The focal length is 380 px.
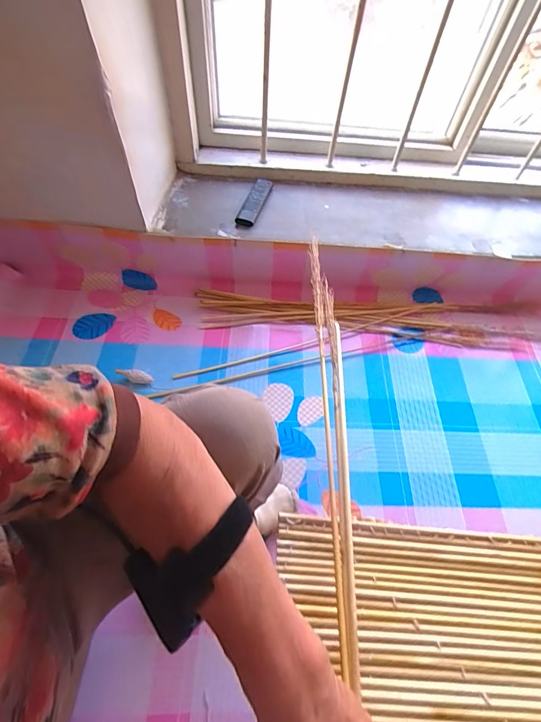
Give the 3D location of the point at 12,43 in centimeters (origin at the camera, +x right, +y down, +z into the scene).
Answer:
(-38.9, -48.4, 55.3)

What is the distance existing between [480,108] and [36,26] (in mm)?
852

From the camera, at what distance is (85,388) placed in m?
0.250

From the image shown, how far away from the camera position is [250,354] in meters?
0.846

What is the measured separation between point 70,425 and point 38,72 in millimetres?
674

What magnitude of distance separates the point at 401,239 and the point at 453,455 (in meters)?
0.479

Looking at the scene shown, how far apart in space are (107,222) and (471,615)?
904 millimetres

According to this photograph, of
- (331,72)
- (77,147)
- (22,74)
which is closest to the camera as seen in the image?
(22,74)

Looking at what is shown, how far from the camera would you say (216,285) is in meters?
0.935

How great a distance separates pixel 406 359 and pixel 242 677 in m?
0.699

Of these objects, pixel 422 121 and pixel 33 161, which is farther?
pixel 422 121

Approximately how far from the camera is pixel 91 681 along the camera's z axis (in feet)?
1.882

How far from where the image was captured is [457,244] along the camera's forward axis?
82.3cm

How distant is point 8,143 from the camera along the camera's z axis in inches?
27.66

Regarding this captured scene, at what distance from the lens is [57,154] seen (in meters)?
0.723

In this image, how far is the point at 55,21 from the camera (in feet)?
1.692

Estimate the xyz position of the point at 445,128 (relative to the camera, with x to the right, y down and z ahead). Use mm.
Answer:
(433, -575, 859)

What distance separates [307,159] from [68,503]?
93.9cm

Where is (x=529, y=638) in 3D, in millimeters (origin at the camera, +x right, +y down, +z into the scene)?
(257, 269, 381)

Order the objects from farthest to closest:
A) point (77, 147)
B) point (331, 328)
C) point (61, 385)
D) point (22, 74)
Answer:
point (77, 147)
point (22, 74)
point (331, 328)
point (61, 385)

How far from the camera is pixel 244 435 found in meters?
0.322

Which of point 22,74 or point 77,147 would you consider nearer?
point 22,74
